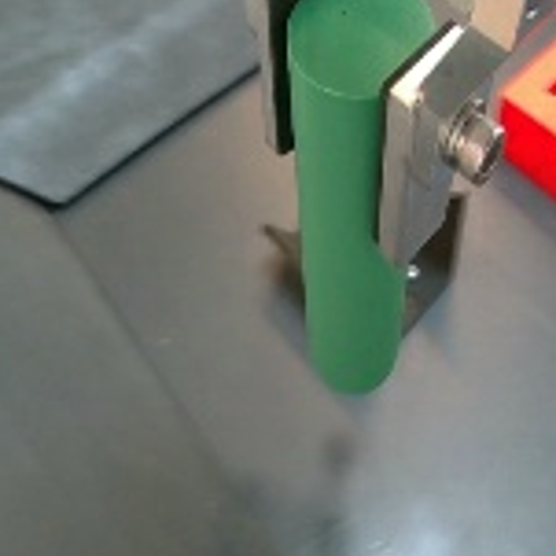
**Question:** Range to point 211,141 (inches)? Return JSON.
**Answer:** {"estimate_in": 23.1}

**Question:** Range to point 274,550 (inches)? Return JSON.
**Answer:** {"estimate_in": 14.9}

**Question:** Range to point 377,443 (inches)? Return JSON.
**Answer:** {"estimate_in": 16.1}

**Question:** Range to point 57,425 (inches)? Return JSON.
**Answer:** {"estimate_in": 14.0}

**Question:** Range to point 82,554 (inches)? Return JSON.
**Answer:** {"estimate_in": 11.7}

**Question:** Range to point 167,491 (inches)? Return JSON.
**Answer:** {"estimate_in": 14.2}

